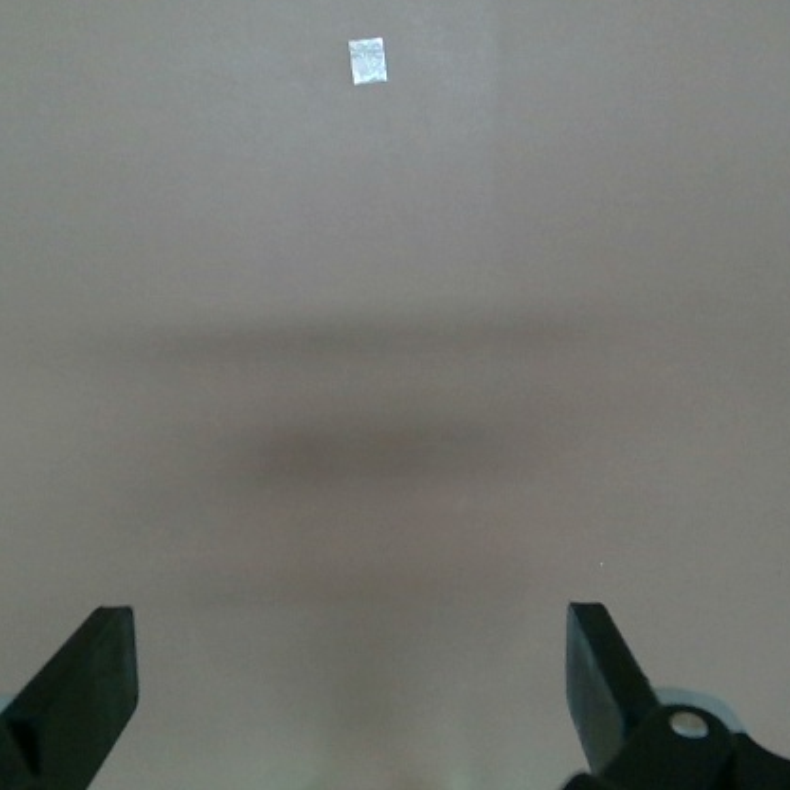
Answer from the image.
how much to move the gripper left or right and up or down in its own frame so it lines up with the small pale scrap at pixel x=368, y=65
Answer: 1.1 centimetres left, then 22.7 centimetres up
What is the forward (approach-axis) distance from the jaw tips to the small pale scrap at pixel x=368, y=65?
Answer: 37.5 centimetres
